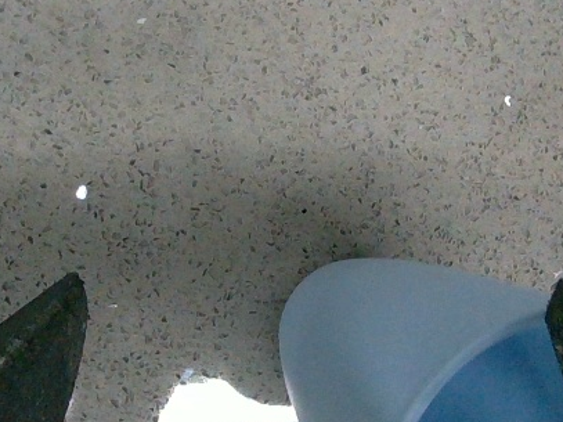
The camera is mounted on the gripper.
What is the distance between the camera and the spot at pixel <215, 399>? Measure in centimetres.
About 20.3 centimetres.
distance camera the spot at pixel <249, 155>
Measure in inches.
8.4 inches or so.
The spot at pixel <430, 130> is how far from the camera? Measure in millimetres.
237 millimetres from the camera.
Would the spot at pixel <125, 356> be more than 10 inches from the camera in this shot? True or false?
false
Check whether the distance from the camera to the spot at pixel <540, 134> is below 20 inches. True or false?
true
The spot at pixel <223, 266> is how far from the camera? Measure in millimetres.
Close to 207 millimetres.
